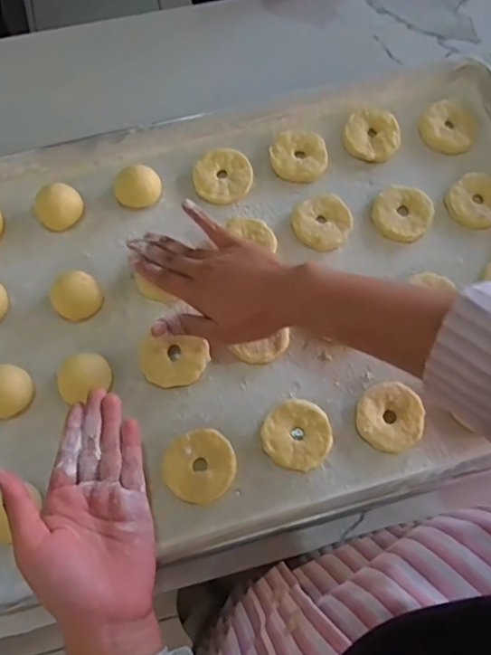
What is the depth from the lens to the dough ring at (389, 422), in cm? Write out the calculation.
Edges: (391, 381), (392, 454)
True size across the line of sight ≈ 6.3 cm
Size in pixels = sqrt((392 - 391)^2 + (454 - 381)^2) = 73 px
Focal length ≈ 530 px
Distance from the camera = focal length * true size / size in pixels = 530 * 6.3 / 73 = 45.7 cm
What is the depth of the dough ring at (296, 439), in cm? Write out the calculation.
Edges: (259, 435), (332, 435)
True size across the line of sight ≈ 6.3 cm
Size in pixels = 332 - 259 = 73 px
Distance from the camera = focal length * true size / size in pixels = 530 * 6.3 / 73 = 45.7 cm
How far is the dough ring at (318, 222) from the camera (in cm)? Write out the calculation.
Edges: (291, 223), (353, 223)
True size across the line of sight ≈ 6.1 cm
Size in pixels = 353 - 291 = 62 px
Distance from the camera = focal length * true size / size in pixels = 530 * 6.1 / 62 = 52.1 cm
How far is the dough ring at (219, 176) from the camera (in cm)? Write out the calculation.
Edges: (192, 176), (253, 176)
True size across the line of sight ≈ 6.2 cm
Size in pixels = 253 - 192 = 61 px
Distance from the camera = focal length * true size / size in pixels = 530 * 6.2 / 61 = 53.9 cm
